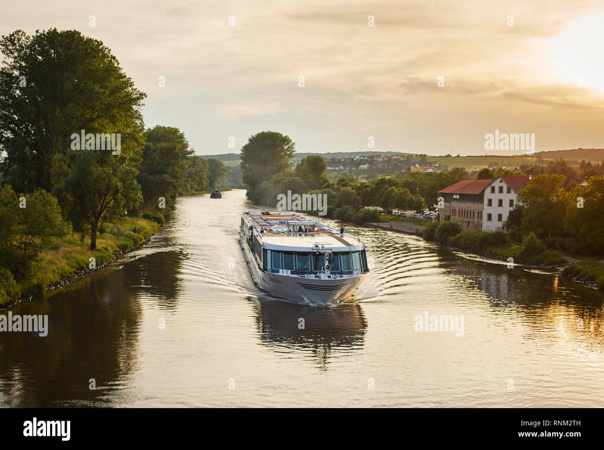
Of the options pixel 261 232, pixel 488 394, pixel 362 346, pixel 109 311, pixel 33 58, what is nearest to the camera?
pixel 488 394

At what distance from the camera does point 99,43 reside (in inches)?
2272

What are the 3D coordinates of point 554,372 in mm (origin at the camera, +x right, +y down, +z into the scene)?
(11210, 6571, 24781)

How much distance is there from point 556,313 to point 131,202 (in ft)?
123

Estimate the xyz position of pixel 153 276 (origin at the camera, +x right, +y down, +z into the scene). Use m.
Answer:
(-12.04, 4.14, 45.19)

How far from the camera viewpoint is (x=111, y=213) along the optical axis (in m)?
53.4

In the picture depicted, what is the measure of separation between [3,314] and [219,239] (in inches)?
1615

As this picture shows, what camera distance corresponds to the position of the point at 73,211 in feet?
165

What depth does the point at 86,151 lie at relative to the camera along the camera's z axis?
50.6 m

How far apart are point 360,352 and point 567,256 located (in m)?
37.2

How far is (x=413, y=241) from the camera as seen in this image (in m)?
71.5

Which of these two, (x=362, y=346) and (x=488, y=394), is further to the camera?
(x=362, y=346)

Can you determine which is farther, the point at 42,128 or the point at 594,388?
the point at 42,128

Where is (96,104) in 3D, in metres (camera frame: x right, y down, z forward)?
(-20.51, -12.03, 55.72)

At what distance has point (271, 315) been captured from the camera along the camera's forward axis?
33312 millimetres

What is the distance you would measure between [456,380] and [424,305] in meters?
13.5

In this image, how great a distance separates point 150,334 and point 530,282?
3200 centimetres

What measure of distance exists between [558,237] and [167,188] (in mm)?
50453

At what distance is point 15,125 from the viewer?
179 ft

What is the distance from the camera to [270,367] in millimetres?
24375

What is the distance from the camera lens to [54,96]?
54.3 meters

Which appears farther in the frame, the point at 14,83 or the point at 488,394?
the point at 14,83

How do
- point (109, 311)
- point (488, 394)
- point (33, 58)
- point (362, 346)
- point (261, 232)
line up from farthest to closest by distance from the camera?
point (33, 58), point (261, 232), point (109, 311), point (362, 346), point (488, 394)
